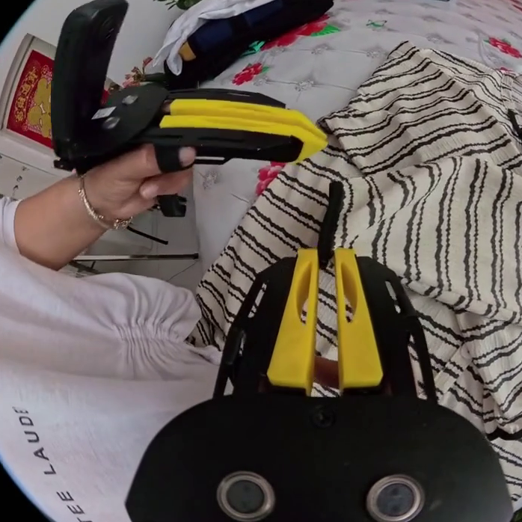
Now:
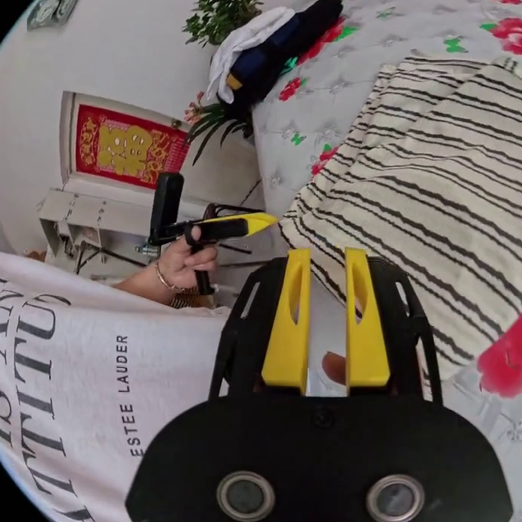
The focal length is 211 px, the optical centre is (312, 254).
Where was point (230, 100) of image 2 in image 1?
[177, 72]
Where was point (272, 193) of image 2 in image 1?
[205, 193]
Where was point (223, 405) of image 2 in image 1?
on the gripper
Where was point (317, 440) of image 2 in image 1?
on the gripper
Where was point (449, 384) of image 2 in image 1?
hidden
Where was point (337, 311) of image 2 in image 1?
hidden
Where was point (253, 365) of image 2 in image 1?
on the gripper
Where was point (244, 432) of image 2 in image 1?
on the gripper
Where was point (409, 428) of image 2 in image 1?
on the gripper
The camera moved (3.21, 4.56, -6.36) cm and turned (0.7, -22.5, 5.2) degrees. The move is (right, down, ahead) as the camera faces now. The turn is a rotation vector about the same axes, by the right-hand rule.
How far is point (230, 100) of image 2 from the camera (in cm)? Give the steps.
Same point in image 1: (177, 72)
Lens distortion: too large to triangulate
Depth: about 62.8 cm
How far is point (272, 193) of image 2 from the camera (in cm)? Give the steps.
Same point in image 1: (205, 193)
Lens distortion: too large to triangulate
Depth: about 49.5 cm
